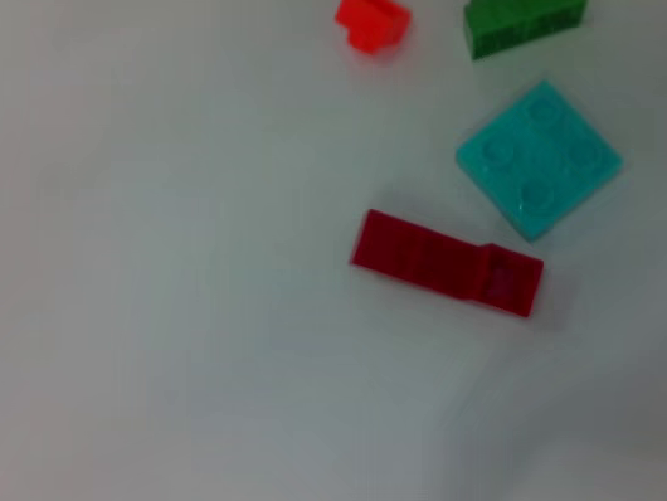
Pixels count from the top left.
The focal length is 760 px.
<question>How far from the point at x=169, y=466 is the point at x=413, y=225, in cm? No need to be exact. Reply in plain English.</question>
<answer>Straight-line distance, the point at x=413, y=225 to the point at x=169, y=466: 10 centimetres.</answer>
<question>Of the point at x=574, y=443 and the point at x=232, y=10, which has the smaller depth? Reply in plain English.</question>
<answer>Between the point at x=574, y=443 and the point at x=232, y=10, the one that comes first in depth is the point at x=574, y=443.</answer>
<question>Can you tell how far the point at x=431, y=73 is from the camera, in cm? No need to be exact. Reply in plain English.</question>
<answer>In this image, the depth of the point at x=431, y=73 is roughly 23 centimetres.</answer>
<question>What depth would a depth sensor at the camera report for the point at x=280, y=145, in cm? No need to be exact. Reply in plain English.</question>
<answer>The depth of the point at x=280, y=145 is 23 centimetres.</answer>
<question>I wonder if the point at x=413, y=225 is further away from the camera than the point at x=44, y=68.</question>
<answer>no</answer>
<question>Depth of the point at x=169, y=466 from the viewer, in cm? No need to be exact. Reply in plain English.</question>
<answer>Looking through the camera, the point at x=169, y=466 is about 22 centimetres away.</answer>
